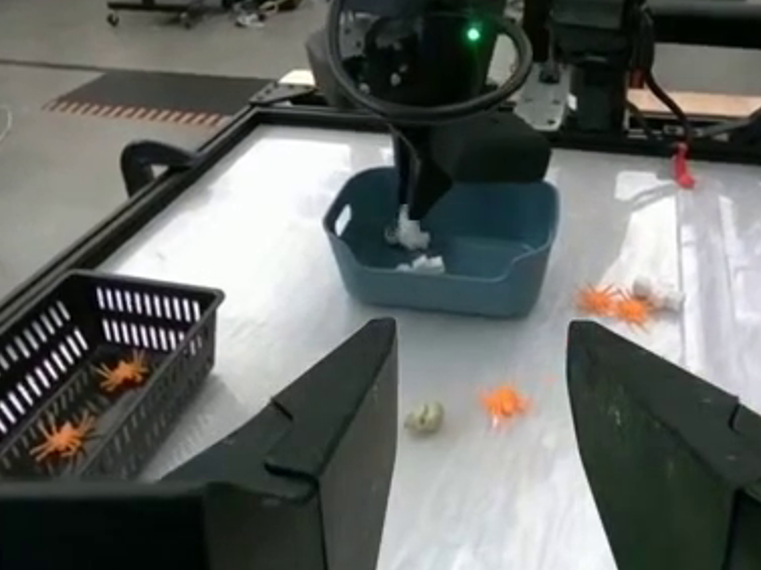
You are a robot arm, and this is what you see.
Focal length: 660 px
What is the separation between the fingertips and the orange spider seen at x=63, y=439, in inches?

13.4 inches.

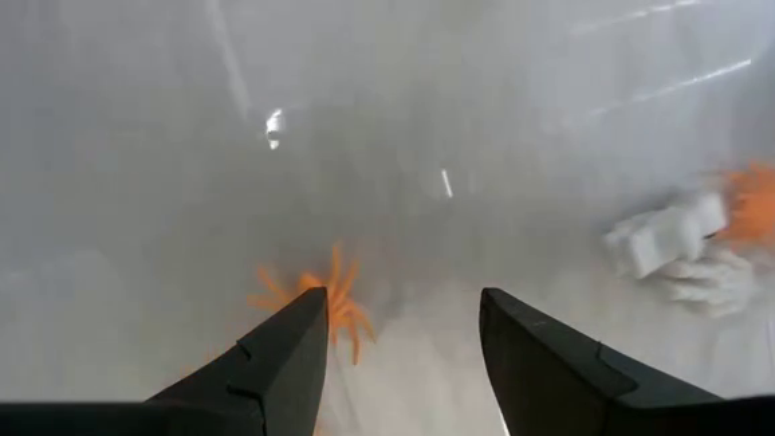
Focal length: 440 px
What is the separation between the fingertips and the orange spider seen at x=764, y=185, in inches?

4.2 inches.

